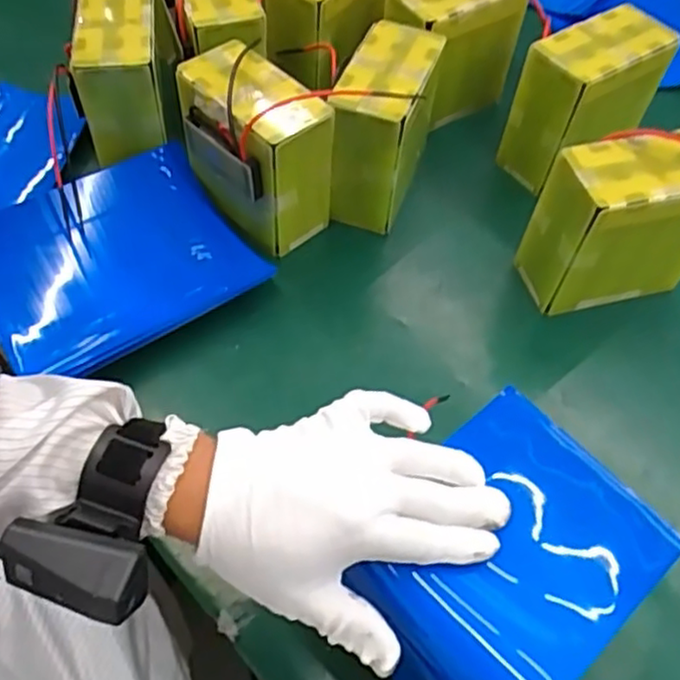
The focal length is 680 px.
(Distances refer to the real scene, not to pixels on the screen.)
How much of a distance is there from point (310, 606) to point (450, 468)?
4.20 inches

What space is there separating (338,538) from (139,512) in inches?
3.94

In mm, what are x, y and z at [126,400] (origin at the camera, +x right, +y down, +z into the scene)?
(-116, 33, 371)

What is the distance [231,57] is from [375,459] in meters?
0.416

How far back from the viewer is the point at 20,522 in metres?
0.333

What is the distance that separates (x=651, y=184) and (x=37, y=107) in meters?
0.647

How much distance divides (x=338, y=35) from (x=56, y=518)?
2.009 feet

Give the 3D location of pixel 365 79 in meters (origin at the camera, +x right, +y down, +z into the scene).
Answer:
(0.023, -0.233, 0.603)

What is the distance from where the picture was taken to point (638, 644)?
0.499 meters

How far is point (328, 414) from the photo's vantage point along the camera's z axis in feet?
1.288

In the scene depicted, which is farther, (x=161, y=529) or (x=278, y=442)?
(x=278, y=442)

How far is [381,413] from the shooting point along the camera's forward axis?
0.394 meters

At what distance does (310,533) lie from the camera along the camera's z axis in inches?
13.30

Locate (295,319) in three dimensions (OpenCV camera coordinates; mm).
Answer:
(-42, -19, 638)

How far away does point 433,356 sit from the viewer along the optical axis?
61.7 cm

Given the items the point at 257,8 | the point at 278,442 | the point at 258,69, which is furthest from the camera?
the point at 257,8

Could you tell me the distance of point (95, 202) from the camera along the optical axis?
64.4cm

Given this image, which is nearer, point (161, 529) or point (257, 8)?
point (161, 529)

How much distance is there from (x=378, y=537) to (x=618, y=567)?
13.3cm

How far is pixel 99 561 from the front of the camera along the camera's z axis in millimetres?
321

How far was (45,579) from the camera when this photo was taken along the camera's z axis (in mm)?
322

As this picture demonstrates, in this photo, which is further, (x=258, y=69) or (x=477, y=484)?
(x=258, y=69)

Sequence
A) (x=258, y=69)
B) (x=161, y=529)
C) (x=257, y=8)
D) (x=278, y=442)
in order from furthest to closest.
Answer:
(x=257, y=8)
(x=258, y=69)
(x=278, y=442)
(x=161, y=529)
